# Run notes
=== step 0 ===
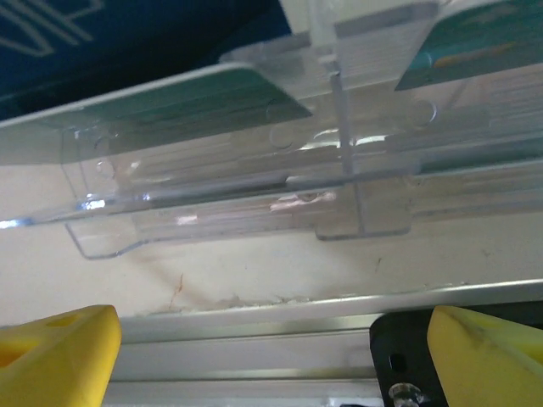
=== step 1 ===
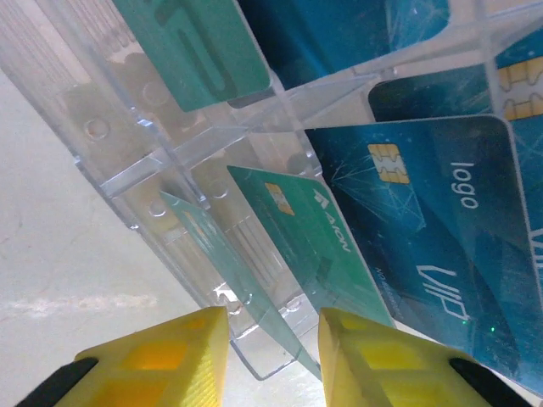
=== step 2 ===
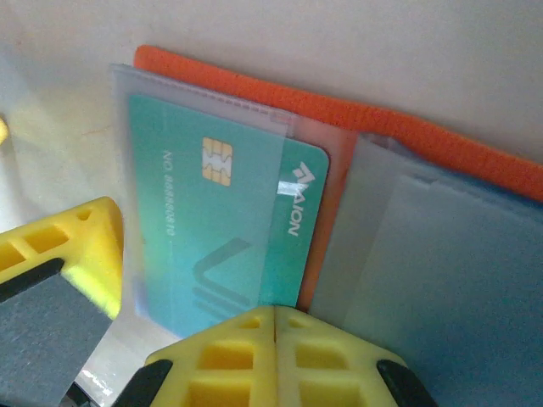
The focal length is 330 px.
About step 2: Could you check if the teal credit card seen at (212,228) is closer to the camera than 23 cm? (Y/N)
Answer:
Y
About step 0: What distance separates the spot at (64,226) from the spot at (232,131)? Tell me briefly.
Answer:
Approximately 9.9 cm.
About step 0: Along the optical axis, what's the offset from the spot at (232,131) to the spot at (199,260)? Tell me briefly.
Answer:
2.7 cm behind.
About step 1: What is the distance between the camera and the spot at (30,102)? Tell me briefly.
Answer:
About 11.1 cm from the camera.
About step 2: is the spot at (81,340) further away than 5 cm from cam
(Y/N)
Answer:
Y
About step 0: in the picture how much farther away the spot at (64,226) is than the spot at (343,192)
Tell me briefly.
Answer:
Something like 3.7 cm.
